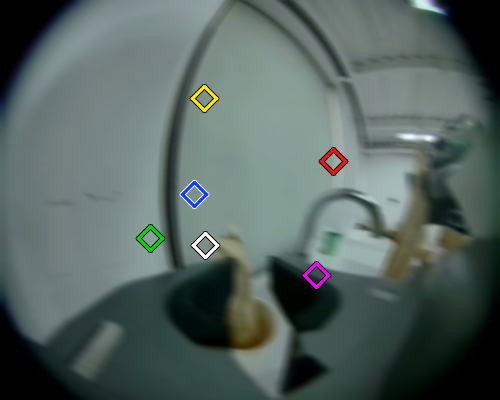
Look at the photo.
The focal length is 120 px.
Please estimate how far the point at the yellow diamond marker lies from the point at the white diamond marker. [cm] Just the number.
42.6
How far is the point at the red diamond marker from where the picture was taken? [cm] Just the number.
103.4
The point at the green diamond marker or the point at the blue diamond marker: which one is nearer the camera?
point at the green diamond marker
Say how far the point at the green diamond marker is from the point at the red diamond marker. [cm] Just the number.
142.7
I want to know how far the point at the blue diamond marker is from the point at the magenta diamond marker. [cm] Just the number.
29.8
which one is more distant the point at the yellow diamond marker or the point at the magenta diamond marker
point at the yellow diamond marker
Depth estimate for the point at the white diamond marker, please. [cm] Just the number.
31.1
